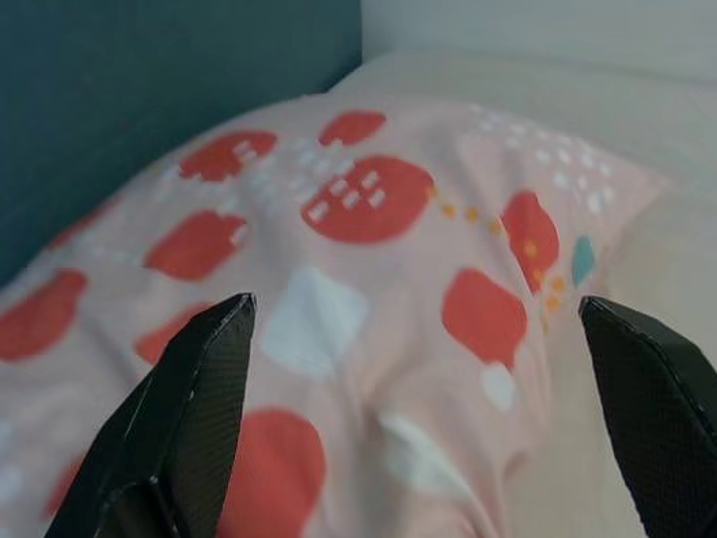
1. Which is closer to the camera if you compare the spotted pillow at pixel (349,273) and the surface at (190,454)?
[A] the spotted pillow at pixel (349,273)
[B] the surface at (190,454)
[B] the surface at (190,454)
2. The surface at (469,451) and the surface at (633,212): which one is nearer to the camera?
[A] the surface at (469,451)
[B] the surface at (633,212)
[A] the surface at (469,451)
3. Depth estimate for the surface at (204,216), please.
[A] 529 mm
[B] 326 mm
[B] 326 mm
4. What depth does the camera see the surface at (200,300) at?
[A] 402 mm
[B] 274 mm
[B] 274 mm
